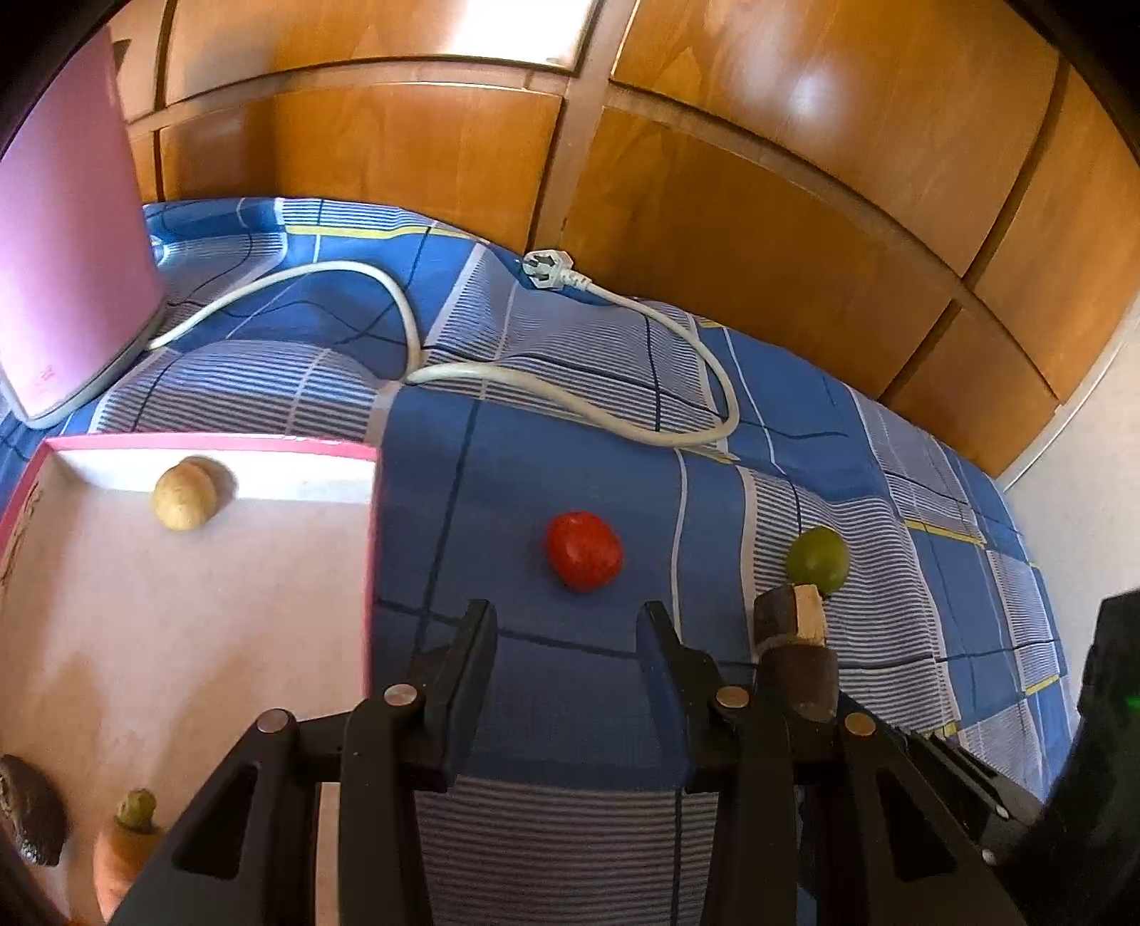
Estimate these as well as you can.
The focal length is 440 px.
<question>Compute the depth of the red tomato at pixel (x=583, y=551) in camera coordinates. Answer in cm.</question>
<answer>15.3 centimeters</answer>
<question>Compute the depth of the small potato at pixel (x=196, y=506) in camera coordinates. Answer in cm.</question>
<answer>11.7 centimeters</answer>
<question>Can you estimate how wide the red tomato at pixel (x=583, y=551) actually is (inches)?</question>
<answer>1.0 inches</answer>
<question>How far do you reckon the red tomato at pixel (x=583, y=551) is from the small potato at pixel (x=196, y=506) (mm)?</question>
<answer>146 millimeters</answer>
